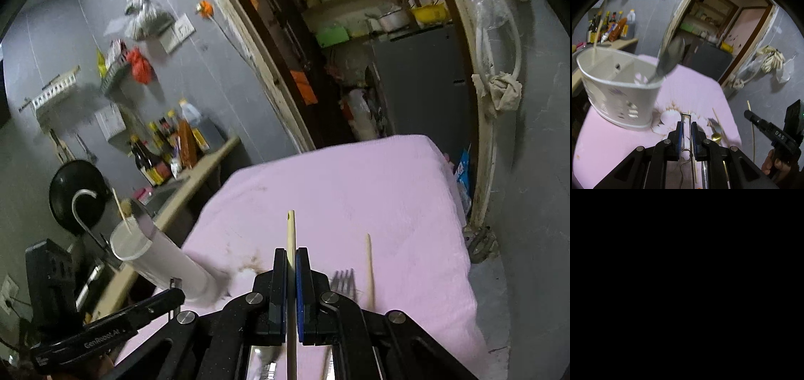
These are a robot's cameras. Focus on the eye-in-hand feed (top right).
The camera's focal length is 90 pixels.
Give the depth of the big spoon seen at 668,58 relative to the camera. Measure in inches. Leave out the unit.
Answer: 3.7
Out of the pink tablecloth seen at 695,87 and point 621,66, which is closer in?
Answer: point 621,66
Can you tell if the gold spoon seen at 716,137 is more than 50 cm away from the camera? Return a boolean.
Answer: False
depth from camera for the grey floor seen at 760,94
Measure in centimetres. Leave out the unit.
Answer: 56.9
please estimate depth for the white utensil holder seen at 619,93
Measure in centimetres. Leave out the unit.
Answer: 8.3
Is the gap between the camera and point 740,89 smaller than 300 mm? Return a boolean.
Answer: False
